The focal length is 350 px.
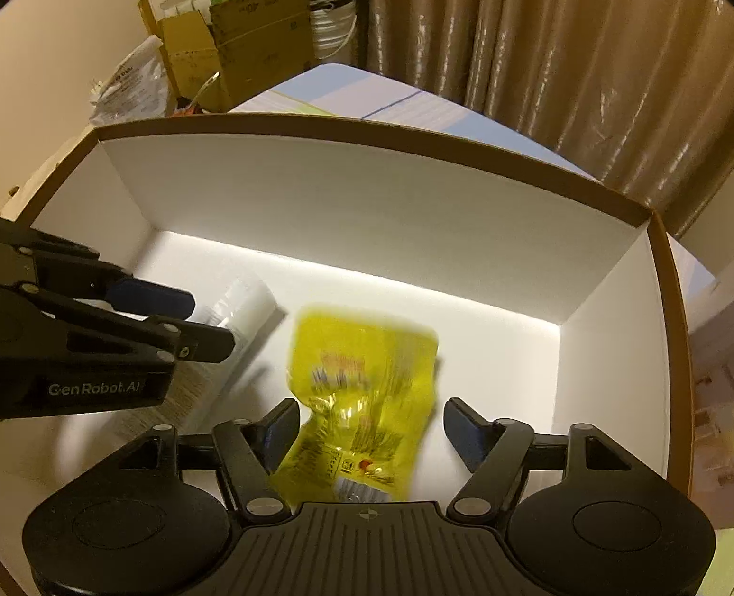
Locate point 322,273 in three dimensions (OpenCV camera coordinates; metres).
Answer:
(-0.030, -0.017, 0.242)

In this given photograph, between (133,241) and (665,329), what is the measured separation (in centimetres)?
35.2

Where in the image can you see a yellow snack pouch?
[364,395]

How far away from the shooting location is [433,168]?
150 millimetres

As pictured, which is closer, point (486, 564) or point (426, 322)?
point (486, 564)

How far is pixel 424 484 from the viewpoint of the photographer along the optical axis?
16.6cm

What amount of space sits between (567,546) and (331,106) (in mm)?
417

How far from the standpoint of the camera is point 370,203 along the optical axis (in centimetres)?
18.2

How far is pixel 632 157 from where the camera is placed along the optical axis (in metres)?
0.869

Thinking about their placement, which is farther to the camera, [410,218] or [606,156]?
[606,156]

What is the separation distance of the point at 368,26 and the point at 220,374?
4.848ft

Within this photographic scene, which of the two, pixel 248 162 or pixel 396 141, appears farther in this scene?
pixel 248 162

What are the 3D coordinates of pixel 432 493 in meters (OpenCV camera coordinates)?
(0.035, 0.103, 0.165)

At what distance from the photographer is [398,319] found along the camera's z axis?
22.3cm

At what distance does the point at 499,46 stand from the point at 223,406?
125.6 cm

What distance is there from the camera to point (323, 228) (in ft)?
0.687

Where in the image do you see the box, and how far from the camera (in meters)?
[369,191], 0.174 meters

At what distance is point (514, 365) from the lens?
0.206 m

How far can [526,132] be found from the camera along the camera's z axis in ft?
3.620
